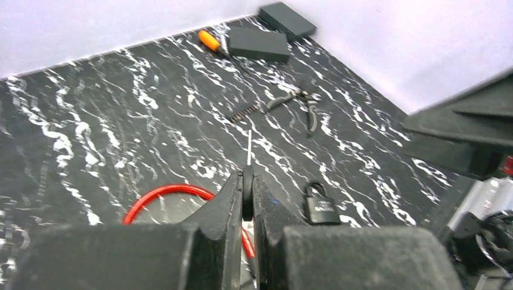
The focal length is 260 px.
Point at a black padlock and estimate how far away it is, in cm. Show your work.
Pixel: (321, 211)
Edges: (304, 203), (334, 202)
Size in the image = sqrt((334 - 304)^2 + (203 - 202)^2) = 30 px
Physical size: about 5.3 cm
Depth = focal length * physical size / size in the image = 260 * 5.3 / 30 = 45.9 cm
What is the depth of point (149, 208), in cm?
41.2
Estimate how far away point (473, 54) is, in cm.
55.6
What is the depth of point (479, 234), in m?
0.427
